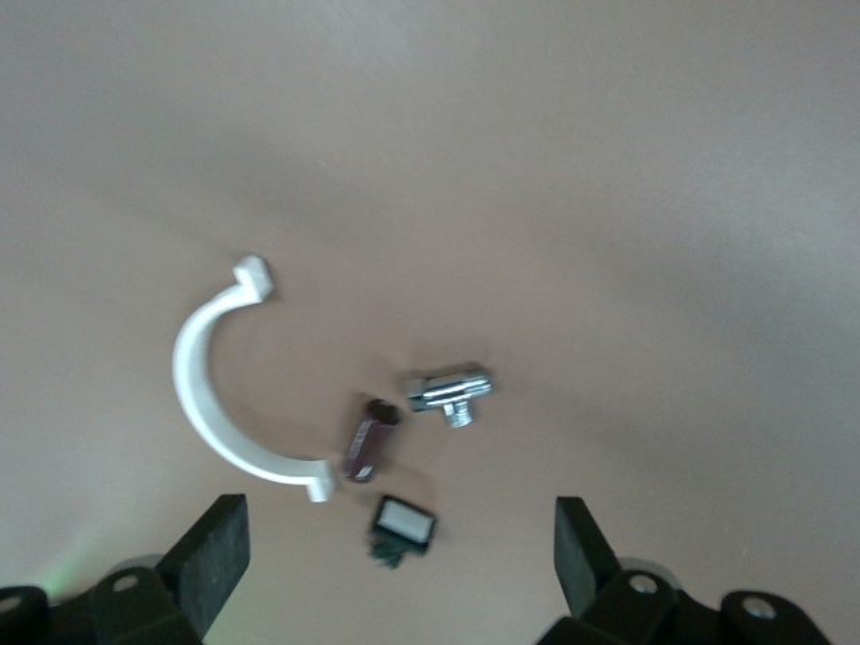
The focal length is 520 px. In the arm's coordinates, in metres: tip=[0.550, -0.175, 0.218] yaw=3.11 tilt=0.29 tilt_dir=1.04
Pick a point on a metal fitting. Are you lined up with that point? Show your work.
Metal fitting: at (450, 391)
Going straight down, the gripper lands at: (461, 314)
Error right in the picture ~ -0.006 m
Error up in the picture ~ -0.051 m
Picture right, in the arm's axes = (cos(yaw), sin(yaw)) = (cos(3.11), sin(3.11)) = (-1.000, 0.032)
Picture up, in the arm's axes = (-sin(yaw), cos(yaw)) = (-0.032, -1.000)
Move = error right * picture right + error up * picture up = -0.006 * (-1.000, 0.032) + (-0.051) * (-0.032, -1.000) = (0.008, 0.051) m
Goal = tip + move = (0.550, -0.175) + (0.008, 0.051) = (0.558, -0.124) m
Length of the move = sqrt(0.008**2 + 0.051**2) = 0.052 m
Lined up (within 0.02 m)? 0.052 >= 0.02, so no
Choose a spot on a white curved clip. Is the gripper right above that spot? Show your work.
White curved clip: at (212, 403)
Going straight down, the gripper lands at: (461, 314)
Error right in the picture ~ -0.203 m
Error up in the picture ~ -0.082 m
Picture right, in the arm's axes = (cos(yaw), sin(yaw)) = (cos(3.11), sin(3.11)) = (-1.000, 0.032)
Picture up, in the arm's axes = (-sin(yaw), cos(yaw)) = (-0.032, -1.000)
Move = error right * picture right + error up * picture up = -0.203 * (-1.000, 0.032) + (-0.082) * (-0.032, -1.000) = (0.206, 0.076) m
Goal = tip + move = (0.550, -0.175) + (0.206, 0.076) = (0.756, -0.099) m
Length of the move = sqrt(0.206**2 + 0.076**2) = 0.220 m
Lined up (within 0.02 m)? 0.220 >= 0.02, so no
